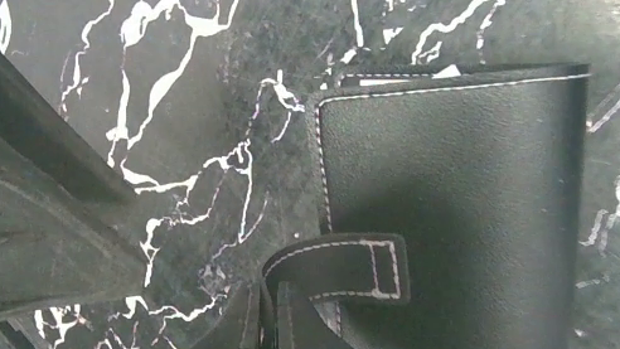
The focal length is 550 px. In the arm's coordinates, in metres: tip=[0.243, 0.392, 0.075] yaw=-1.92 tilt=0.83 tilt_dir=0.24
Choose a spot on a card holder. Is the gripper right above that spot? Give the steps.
Card holder: at (449, 148)
Where the gripper would land: (304, 273)
Offset right in the image ≈ 0.039 m
Offset up in the image ≈ 0.039 m
Image right, in the arm's axes = (cos(yaw), sin(yaw)) = (cos(-1.92), sin(-1.92)) = (-0.342, -0.940)
Image up, in the arm's axes = (-sin(yaw), cos(yaw)) = (0.940, -0.342)
Move = offset right × image right + offset up × image up = 0.039 × (-0.342, -0.940) + 0.039 × (0.940, -0.342) = (0.023, -0.050) m
Target = tip + move = (0.243, 0.392) + (0.023, -0.050) = (0.266, 0.342) m
Distance to move = √(0.023² + (-0.050)²) = 0.055 m
Lined up (within 0.02 m)? 0.055 ≥ 0.02, so no
